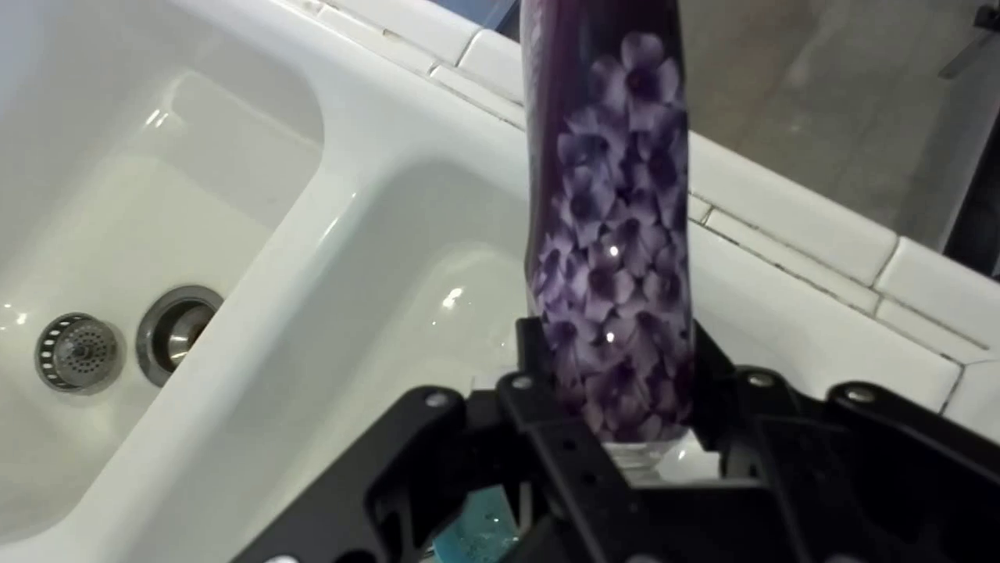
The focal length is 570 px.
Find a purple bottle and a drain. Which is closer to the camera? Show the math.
Purple bottle: pixel (605, 260), depth ≈ 14.5 cm
Drain: pixel (178, 315), depth ≈ 62.8 cm
Comparison: 14.5 < 62.8
Closer to the camera: purple bottle
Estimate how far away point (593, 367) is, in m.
0.146
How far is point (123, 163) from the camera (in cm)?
67.6
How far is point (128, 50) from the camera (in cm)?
63.4
